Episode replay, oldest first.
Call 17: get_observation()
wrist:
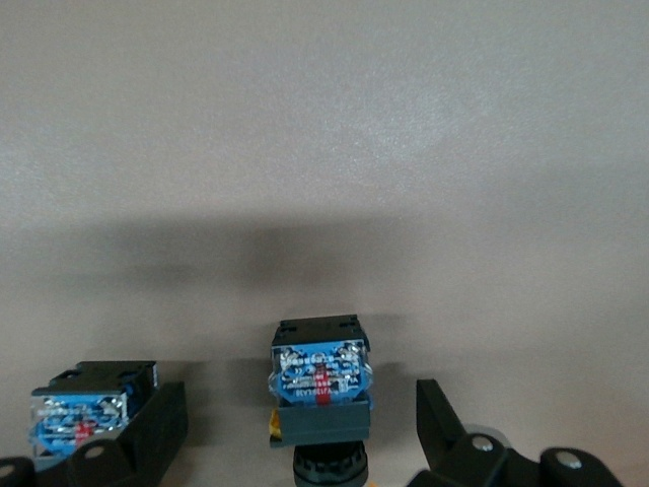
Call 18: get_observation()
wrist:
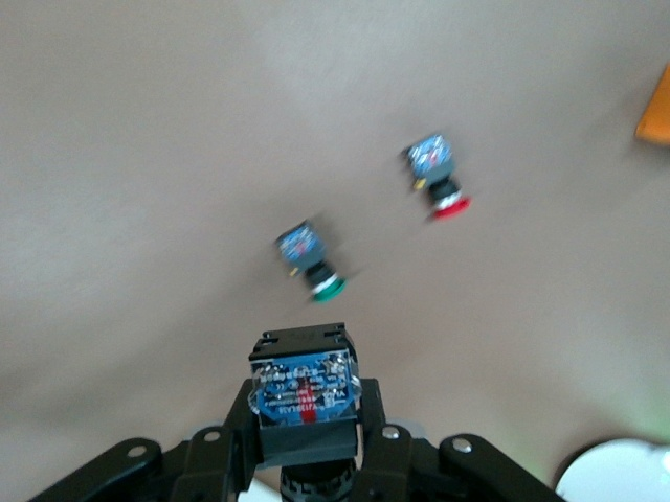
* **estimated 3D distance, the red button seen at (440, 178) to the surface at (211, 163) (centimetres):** 22
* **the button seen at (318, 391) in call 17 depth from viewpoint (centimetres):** 14
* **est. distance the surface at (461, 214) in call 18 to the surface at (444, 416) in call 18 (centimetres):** 25
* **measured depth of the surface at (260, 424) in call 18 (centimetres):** 13
